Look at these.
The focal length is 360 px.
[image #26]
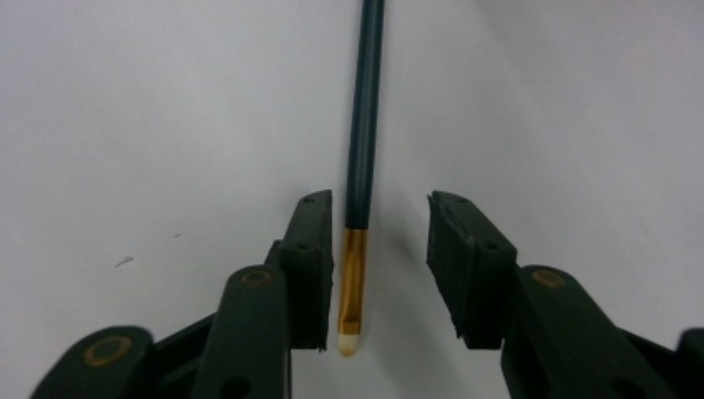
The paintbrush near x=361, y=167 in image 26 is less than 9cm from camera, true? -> no
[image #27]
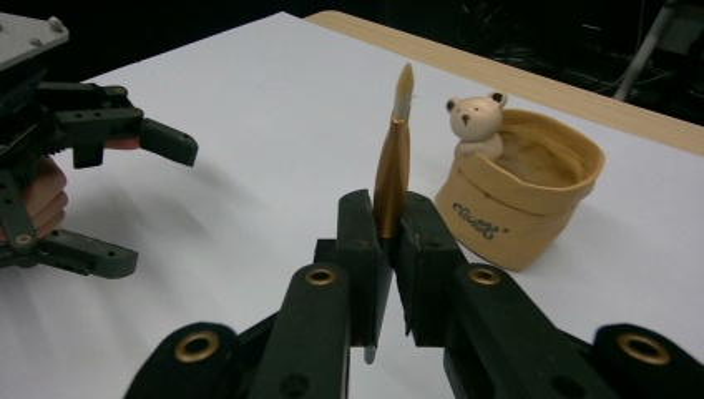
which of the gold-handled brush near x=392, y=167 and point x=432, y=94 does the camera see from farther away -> point x=432, y=94
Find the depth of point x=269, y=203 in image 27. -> 29.2cm
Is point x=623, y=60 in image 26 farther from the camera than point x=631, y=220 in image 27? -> no
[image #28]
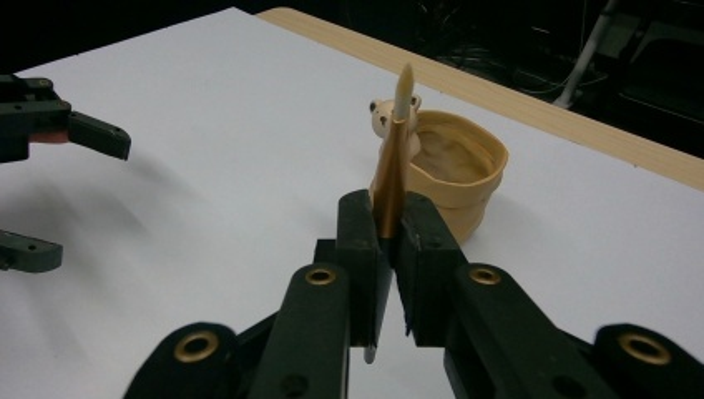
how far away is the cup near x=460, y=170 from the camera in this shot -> 26.6cm
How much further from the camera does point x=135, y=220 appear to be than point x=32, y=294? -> 4.4cm
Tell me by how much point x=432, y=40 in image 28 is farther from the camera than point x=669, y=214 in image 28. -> 152.2cm
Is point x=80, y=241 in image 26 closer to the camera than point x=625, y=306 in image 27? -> yes
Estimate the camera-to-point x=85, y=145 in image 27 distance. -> 23.2cm
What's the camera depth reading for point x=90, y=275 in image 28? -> 24.7cm
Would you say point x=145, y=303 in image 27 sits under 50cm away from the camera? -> yes
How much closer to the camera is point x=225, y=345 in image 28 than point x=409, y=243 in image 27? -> 2.7cm
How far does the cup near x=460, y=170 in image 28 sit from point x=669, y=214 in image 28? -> 17.5cm
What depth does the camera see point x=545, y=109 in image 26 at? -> 11.7cm
